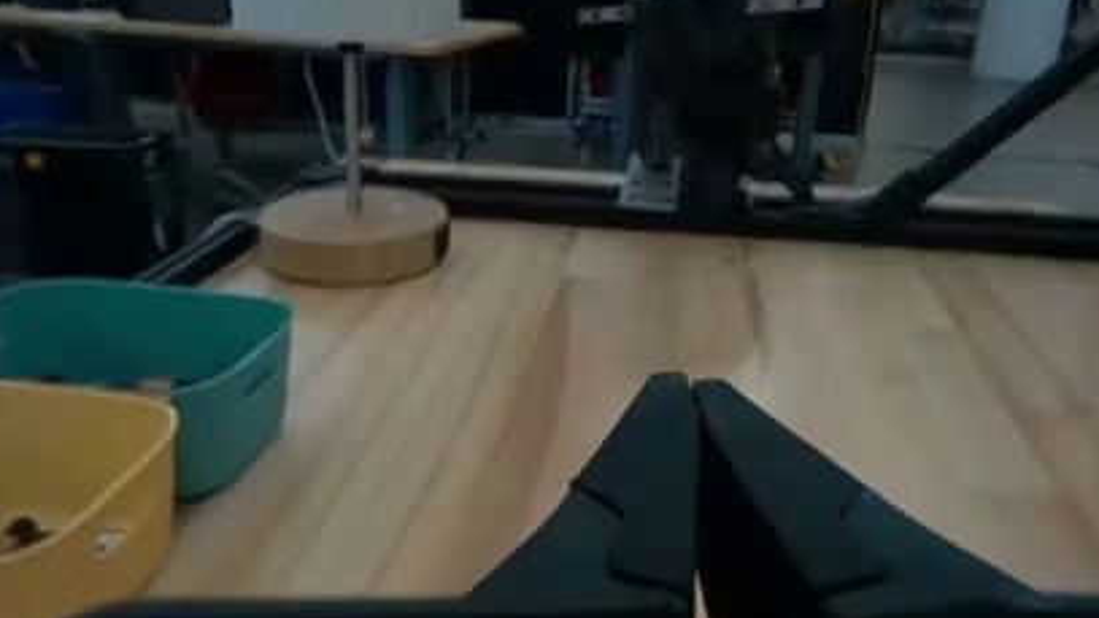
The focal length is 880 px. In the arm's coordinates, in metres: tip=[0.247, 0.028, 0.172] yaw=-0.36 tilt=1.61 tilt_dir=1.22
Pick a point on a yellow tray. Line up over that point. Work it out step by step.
Yellow tray: pixel (47, 454)
Going straight down, the gripper lands: below the image
Error right in the image ≈ -0.235 m
Error up in the image ≈ 0.215 m
Image right, in the arm's axes = (cos(yaw), sin(yaw)) = (cos(-0.36), sin(-0.36)) = (0.936, -0.352)
Image up, in the arm's axes = (-sin(yaw), cos(yaw)) = (0.352, 0.936)
Move = error right × image right + error up × image up = -0.235 × (0.936, -0.352) + 0.215 × (0.352, 0.936) = (-0.144, 0.284) m
Target = tip + move = (0.247, 0.028) + (-0.144, 0.284) = (0.103, 0.312) m
Distance to move = √((-0.144)² + 0.284²) = 0.318 m
Already lined up (within 0.02 m)? 0.318 ≥ 0.02, so no
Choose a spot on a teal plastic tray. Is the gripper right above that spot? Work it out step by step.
Teal plastic tray: pixel (76, 333)
Going straight down, the gripper lands: below the image
Error right in the image ≈ -0.283 m
Error up in the image ≈ 0.320 m
Image right, in the arm's axes = (cos(yaw), sin(yaw)) = (cos(-0.36), sin(-0.36)) = (0.936, -0.352)
Image up, in the arm's axes = (-sin(yaw), cos(yaw)) = (0.352, 0.936)
Move = error right × image right + error up × image up = -0.283 × (0.936, -0.352) + 0.320 × (0.352, 0.936) = (-0.152, 0.399) m
Target = tip + move = (0.247, 0.028) + (-0.152, 0.399) = (0.095, 0.427) m
Distance to move = √((-0.152)² + 0.399²) = 0.427 m
Lined up (within 0.02 m)? 0.427 ≥ 0.02, so no
